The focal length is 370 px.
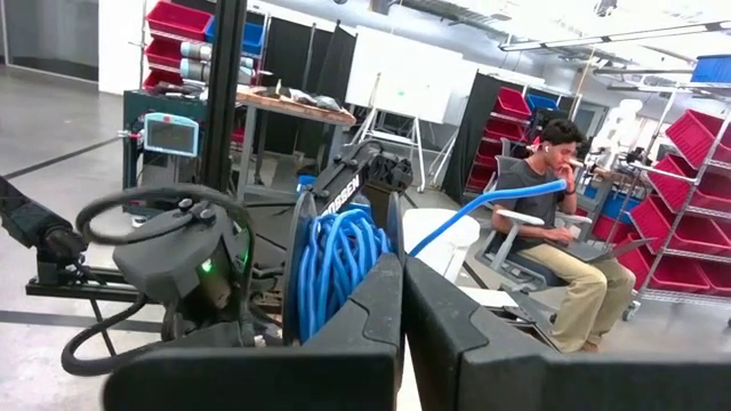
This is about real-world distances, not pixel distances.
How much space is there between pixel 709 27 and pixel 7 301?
6.019 m

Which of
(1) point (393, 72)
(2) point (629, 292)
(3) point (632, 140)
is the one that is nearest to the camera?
(2) point (629, 292)

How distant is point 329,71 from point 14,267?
276.6 centimetres

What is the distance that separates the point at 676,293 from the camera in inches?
109.70

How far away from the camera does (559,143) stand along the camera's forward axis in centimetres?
204.0

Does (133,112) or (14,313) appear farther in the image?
(133,112)

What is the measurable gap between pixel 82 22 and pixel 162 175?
418.5 cm

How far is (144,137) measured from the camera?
7.024ft

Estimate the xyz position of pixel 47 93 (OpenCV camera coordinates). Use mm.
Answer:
(-4461, -1598, 5099)

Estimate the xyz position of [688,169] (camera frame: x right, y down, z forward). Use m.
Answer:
(2.303, -0.273, 2.621)

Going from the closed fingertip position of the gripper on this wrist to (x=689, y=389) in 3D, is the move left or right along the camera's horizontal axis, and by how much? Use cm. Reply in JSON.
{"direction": "right", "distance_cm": 2.0}

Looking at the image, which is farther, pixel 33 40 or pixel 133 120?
pixel 33 40

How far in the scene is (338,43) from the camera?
139.30 inches

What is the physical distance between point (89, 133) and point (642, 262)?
5335 mm

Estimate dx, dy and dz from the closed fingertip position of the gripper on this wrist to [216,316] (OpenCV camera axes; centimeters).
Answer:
(-13.1, 6.9, 18.4)

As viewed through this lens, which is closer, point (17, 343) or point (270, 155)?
point (17, 343)

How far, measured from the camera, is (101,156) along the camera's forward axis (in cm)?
331.9

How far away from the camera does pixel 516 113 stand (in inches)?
170.00

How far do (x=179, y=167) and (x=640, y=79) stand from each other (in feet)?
20.000

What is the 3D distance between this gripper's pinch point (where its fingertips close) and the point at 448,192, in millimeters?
4855

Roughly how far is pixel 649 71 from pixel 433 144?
3.127 m

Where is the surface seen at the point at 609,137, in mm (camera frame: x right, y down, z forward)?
(2089, -604, 3158)

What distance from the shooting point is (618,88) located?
5252 mm

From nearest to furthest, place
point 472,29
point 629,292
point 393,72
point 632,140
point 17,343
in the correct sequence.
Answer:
point 17,343
point 629,292
point 632,140
point 393,72
point 472,29

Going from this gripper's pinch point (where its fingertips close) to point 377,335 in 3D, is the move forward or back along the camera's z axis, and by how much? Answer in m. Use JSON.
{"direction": "back", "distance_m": 0.048}

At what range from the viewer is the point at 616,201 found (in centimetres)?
313.9

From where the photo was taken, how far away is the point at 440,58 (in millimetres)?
4676
